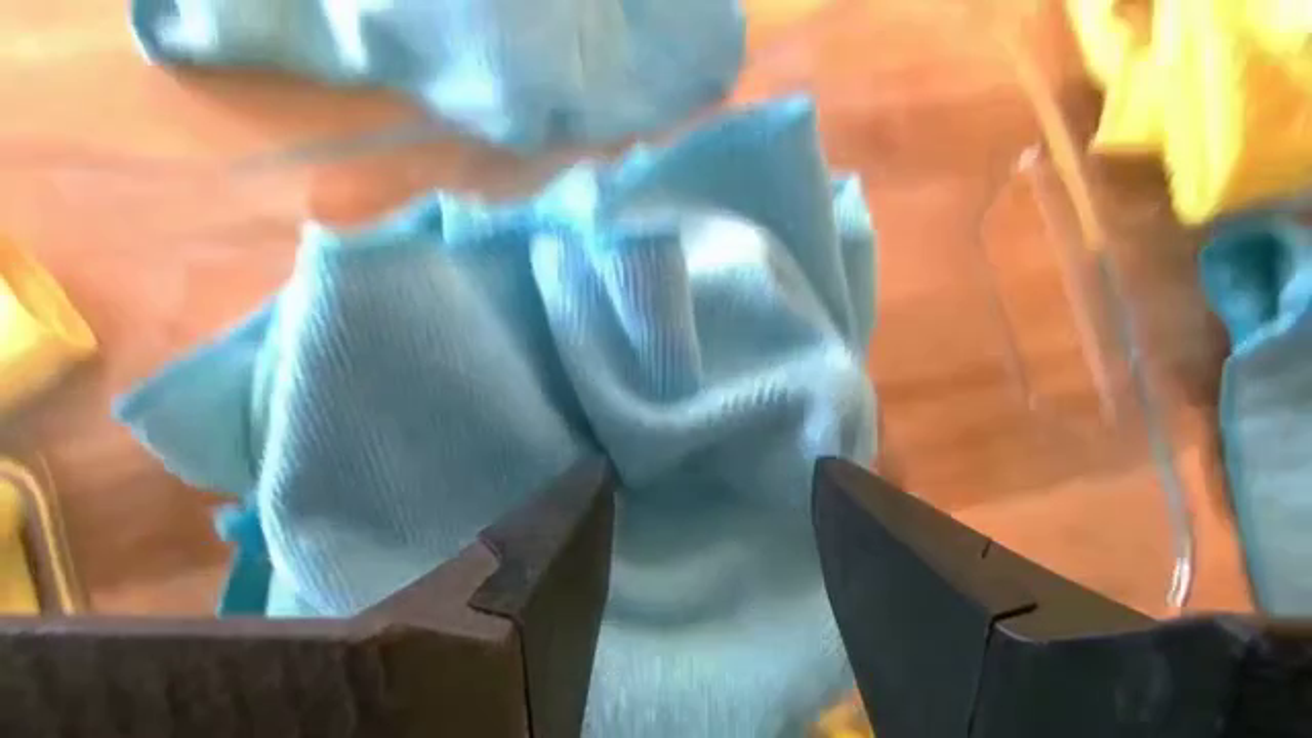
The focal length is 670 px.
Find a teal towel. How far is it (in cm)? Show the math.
Position in the image: (1255, 263)
Edges: (1256, 218), (1256, 595)
Size in pixels = 595 - 218 = 377 px
Physical size ≈ 15.7 cm
Distance from the camera = focal length * physical size / size in pixels = 670 * 15.7 / 377 = 27.9 cm
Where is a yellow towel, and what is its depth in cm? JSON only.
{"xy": [1200, 62], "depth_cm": 23.8}
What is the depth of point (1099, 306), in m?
0.28
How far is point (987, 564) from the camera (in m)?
0.07
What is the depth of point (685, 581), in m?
0.14
